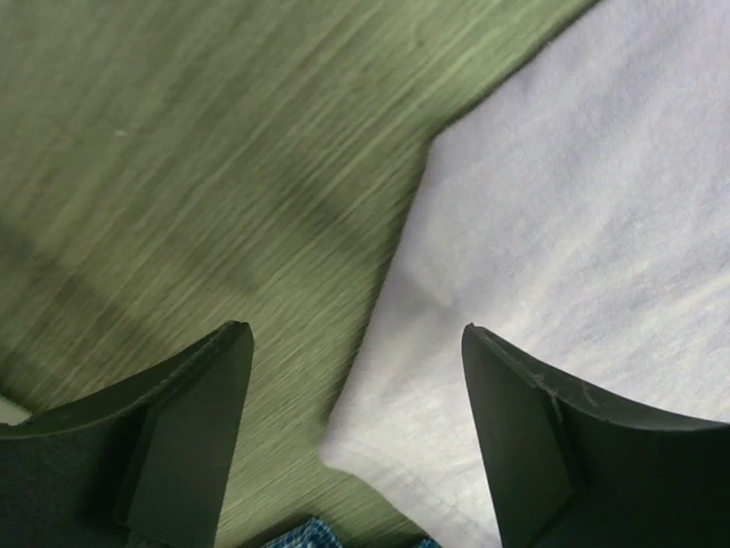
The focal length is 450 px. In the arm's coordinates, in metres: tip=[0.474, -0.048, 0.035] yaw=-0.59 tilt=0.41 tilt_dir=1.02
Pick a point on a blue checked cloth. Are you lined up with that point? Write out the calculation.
Blue checked cloth: at (315, 531)
Spot straight below the gripper: (357, 301)
Error right in the picture: about -0.022 m
Error up in the picture: about -0.140 m
Picture right, in the arm's axes = (cos(yaw), sin(yaw)) = (cos(-0.59), sin(-0.59)) = (0.831, -0.556)
Picture up, in the arm's axes = (-sin(yaw), cos(yaw)) = (0.556, 0.831)
Move = error right * picture right + error up * picture up = -0.022 * (0.831, -0.556) + (-0.140) * (0.556, 0.831) = (-0.096, -0.104) m
Goal = tip + move = (0.474, -0.048) + (-0.096, -0.104) = (0.378, -0.152) m
Distance to move = sqrt((-0.096)^2 + (-0.104)^2) = 0.142 m
Lined up (within 0.02 m)? 0.142 >= 0.02, so no
